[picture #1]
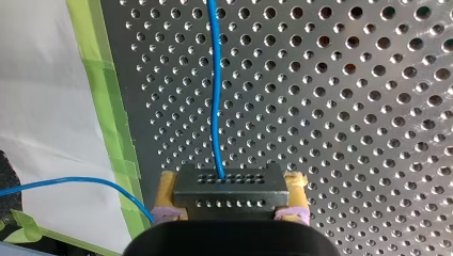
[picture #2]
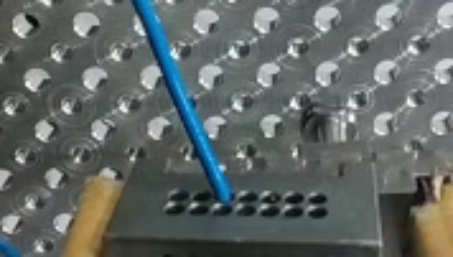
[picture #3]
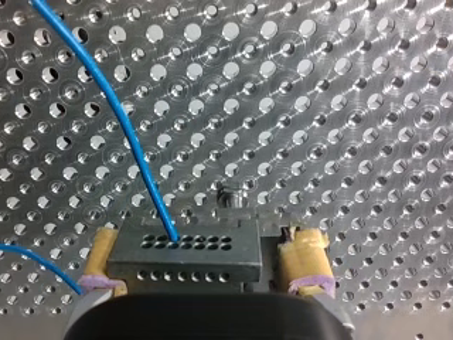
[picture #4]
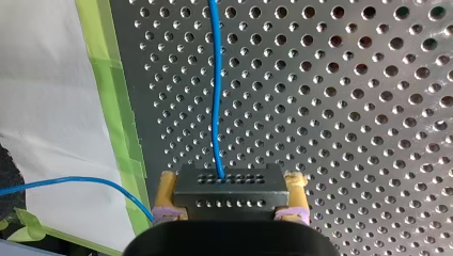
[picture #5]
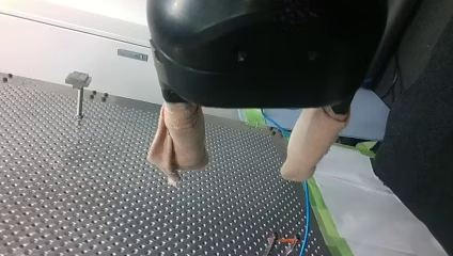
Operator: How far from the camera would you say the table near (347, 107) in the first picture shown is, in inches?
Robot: 10 inches
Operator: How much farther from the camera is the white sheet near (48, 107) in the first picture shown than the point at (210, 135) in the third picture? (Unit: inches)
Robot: 6 inches
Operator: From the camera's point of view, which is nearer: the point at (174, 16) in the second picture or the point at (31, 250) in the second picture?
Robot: the point at (174, 16) in the second picture
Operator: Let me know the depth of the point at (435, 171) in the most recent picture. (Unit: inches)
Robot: 33 inches
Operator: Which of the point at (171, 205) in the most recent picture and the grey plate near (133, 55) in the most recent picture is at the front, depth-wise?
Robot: the point at (171, 205) in the most recent picture
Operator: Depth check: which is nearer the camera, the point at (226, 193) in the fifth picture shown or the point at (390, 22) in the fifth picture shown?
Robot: the point at (226, 193) in the fifth picture shown
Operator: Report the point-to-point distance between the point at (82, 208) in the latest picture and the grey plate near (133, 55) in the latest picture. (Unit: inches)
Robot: 36 inches
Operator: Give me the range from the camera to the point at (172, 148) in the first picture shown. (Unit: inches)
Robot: 14 inches
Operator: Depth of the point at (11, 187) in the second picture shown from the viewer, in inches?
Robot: 11 inches
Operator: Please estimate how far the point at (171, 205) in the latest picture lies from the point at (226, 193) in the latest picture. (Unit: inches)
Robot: 5 inches
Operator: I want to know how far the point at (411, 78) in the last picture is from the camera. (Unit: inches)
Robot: 49 inches
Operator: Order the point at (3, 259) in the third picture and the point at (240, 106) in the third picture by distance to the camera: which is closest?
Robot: the point at (240, 106) in the third picture
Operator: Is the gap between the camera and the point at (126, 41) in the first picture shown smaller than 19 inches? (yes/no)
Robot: yes
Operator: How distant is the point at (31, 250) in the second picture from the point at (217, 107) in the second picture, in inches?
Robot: 4 inches
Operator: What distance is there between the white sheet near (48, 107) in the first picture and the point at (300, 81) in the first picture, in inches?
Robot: 13 inches
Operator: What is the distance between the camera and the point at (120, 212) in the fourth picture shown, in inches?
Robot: 19 inches
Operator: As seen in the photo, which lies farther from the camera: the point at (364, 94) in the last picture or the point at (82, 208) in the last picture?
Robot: the point at (364, 94) in the last picture
